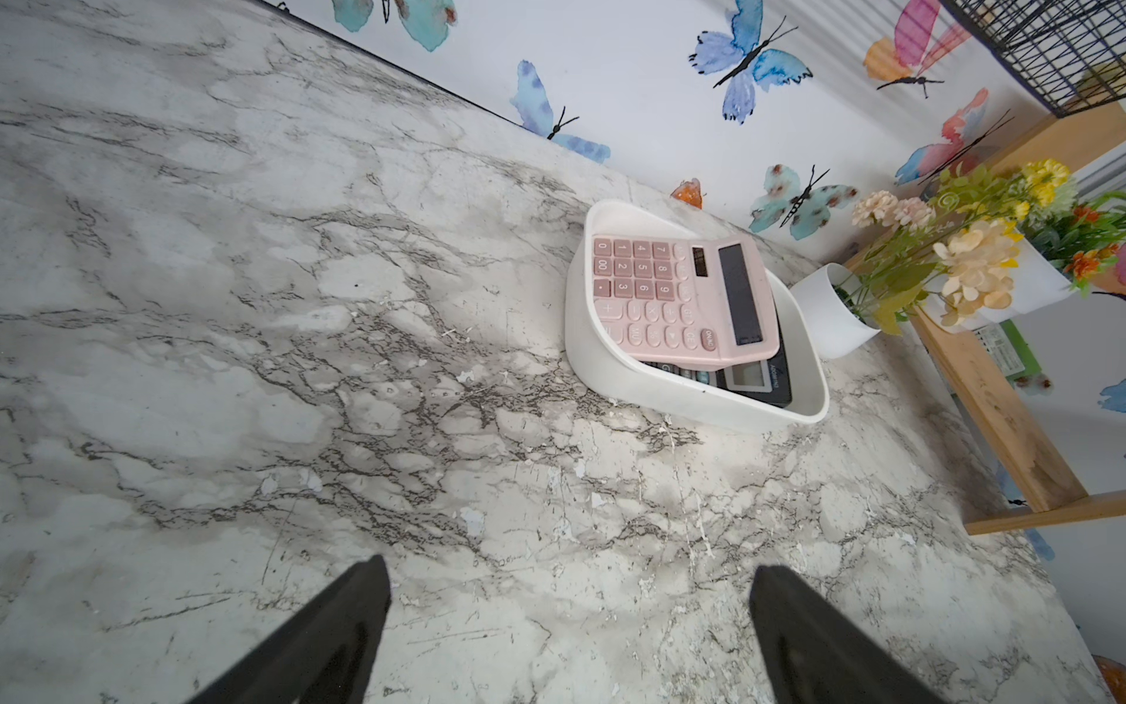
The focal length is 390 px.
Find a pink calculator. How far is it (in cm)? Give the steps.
Location: (682, 294)
Edge pixels: (593, 301), (773, 304)
Span in the image = √((773 − 593)² + (304 − 301)²) = 180 px
True span ≈ 12.8 cm
Depth = focal length × true span ÷ span in the image = 390 × 12.8 ÷ 180 = 27.7 cm
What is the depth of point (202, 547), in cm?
18.2
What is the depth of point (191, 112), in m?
0.28
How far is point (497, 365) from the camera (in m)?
0.29
